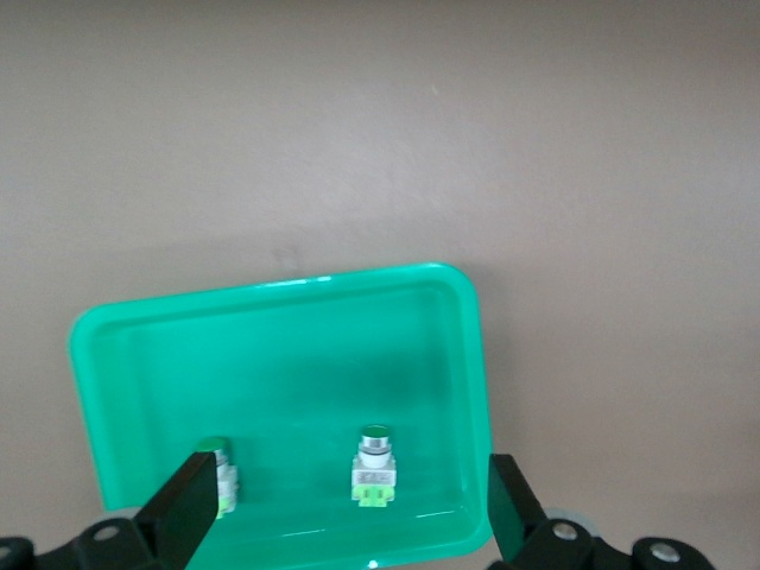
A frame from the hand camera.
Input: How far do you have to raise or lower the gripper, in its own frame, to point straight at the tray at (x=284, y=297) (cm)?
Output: It's 3.8 cm up.
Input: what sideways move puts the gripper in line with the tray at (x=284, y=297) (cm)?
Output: Should be 7.1 cm left.
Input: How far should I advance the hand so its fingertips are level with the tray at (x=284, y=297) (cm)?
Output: Looks like 21.5 cm.
